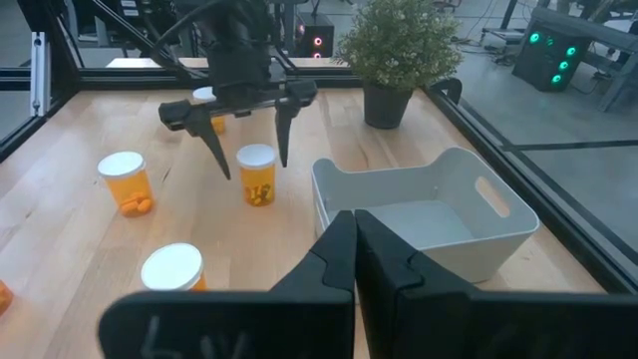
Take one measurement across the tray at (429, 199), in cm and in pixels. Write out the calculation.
Real span ~ 21.4 cm
Opposite edges: (313, 168), (530, 234)
Span in the image = sqrt((530 - 313)**2 + (234 - 168)**2) = 227 px
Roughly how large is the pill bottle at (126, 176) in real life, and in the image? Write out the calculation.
Real span ~ 7.4 cm
Opposite edges: (115, 154), (144, 212)
Span in the image = sqrt((144 - 115)**2 + (212 - 154)**2) = 65 px
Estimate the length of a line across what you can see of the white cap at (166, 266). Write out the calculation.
Real span ~ 4.7 cm
Opposite edges: (143, 266), (202, 266)
Span in the image = 202 - 143 = 59 px
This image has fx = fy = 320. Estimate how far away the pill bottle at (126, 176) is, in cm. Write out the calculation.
Depth = focal length * real span / span in the image = 320 * 7.4 / 65 = 36.4 cm
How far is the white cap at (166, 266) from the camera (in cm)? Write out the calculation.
Depth = focal length * real span / span in the image = 320 * 4.7 / 59 = 25.5 cm
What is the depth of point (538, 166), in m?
2.284
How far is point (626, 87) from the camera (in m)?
3.160
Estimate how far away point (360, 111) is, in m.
0.618
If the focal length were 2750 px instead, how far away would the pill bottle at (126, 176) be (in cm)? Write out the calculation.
Depth = focal length * real span / span in the image = 2750 * 7.4 / 65 = 313.1 cm
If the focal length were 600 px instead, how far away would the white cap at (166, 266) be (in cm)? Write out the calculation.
Depth = focal length * real span / span in the image = 600 * 4.7 / 59 = 47.8 cm
